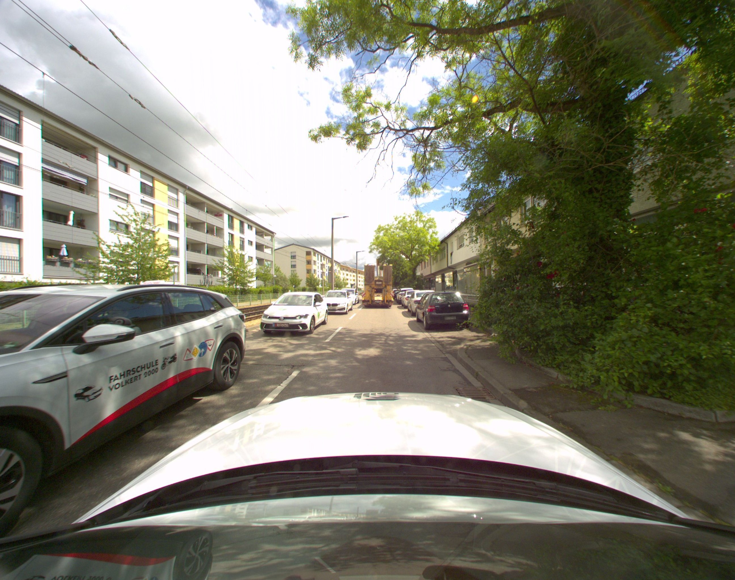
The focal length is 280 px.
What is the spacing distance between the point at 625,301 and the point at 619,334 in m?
0.98

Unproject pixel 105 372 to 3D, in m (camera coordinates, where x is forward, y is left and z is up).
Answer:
(2.30, 2.23, -0.70)

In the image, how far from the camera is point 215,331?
3962mm

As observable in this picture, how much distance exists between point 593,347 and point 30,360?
537cm

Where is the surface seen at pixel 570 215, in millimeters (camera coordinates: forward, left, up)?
(4315, -3108, 1128)

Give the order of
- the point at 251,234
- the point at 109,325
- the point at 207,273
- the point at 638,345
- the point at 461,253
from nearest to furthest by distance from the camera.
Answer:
1. the point at 109,325
2. the point at 638,345
3. the point at 461,253
4. the point at 207,273
5. the point at 251,234

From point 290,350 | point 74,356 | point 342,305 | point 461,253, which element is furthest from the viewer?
point 461,253

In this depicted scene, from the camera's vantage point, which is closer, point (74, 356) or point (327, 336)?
point (74, 356)

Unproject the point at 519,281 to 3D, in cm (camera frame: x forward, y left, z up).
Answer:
(573, -306, 14)

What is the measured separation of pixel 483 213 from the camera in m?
5.40

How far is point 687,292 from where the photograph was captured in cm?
337

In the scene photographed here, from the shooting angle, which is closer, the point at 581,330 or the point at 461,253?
the point at 581,330

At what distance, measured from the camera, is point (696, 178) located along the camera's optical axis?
3945 mm

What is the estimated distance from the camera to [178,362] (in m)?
3.20

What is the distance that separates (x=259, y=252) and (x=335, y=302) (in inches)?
1582

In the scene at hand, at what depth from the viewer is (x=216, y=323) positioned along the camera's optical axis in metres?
3.99

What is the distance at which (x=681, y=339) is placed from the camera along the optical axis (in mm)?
3163

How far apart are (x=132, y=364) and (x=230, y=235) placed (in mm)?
45317

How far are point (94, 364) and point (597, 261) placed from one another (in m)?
6.62

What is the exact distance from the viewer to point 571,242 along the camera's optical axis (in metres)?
4.49

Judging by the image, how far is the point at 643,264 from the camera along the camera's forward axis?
12.9 ft

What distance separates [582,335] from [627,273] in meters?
1.42

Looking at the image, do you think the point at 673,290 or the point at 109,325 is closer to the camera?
the point at 109,325
